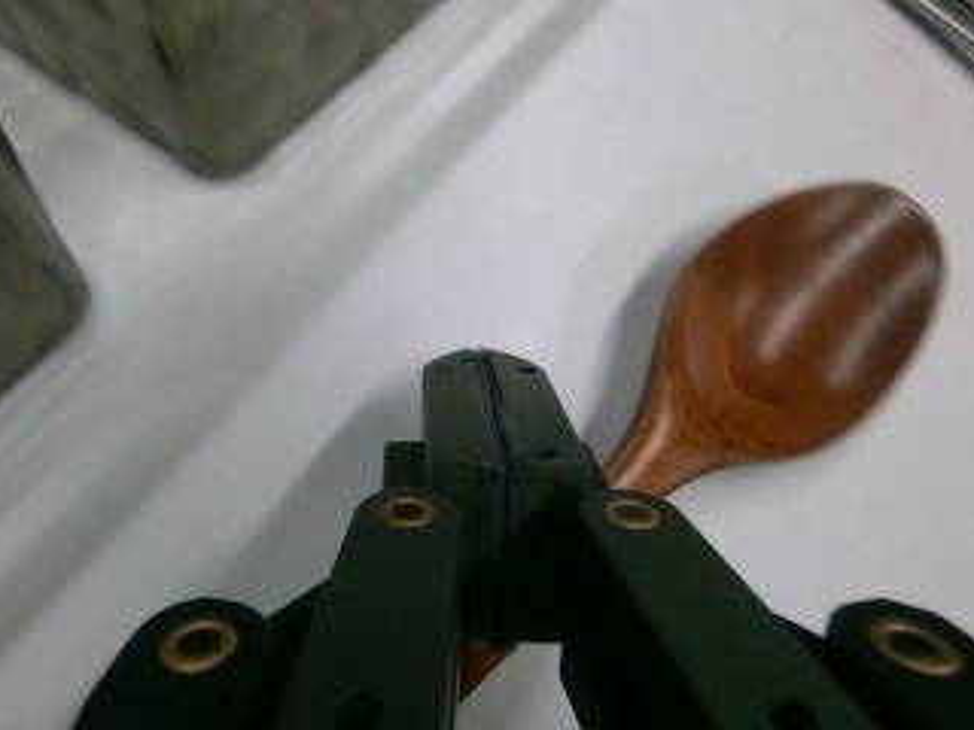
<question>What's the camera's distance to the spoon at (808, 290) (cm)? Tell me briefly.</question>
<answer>Looks like 10.6 cm.</answer>
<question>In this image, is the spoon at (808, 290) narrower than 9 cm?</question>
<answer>yep</answer>
